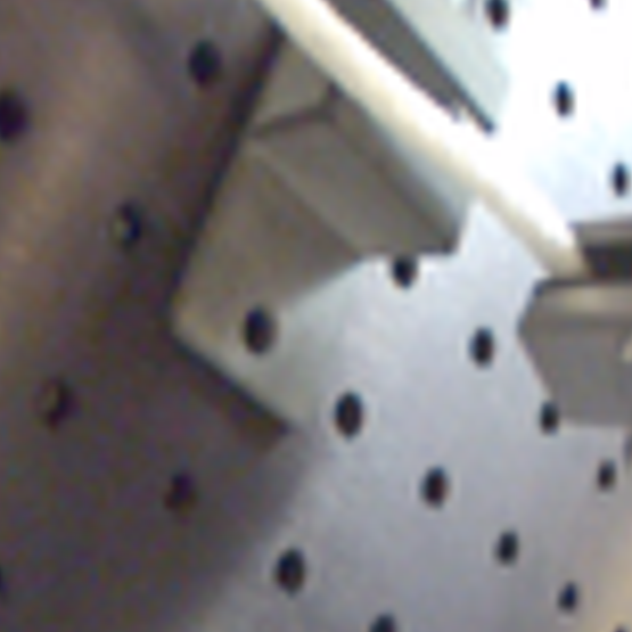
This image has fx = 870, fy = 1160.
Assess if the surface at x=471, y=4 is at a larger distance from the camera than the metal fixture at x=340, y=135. yes
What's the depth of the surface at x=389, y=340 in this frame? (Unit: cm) about 16.5 cm
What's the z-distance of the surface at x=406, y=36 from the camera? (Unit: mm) about 135 mm
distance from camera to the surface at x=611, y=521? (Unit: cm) about 20.3 cm
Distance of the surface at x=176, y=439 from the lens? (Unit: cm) about 14.3 cm
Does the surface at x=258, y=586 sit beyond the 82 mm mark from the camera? yes
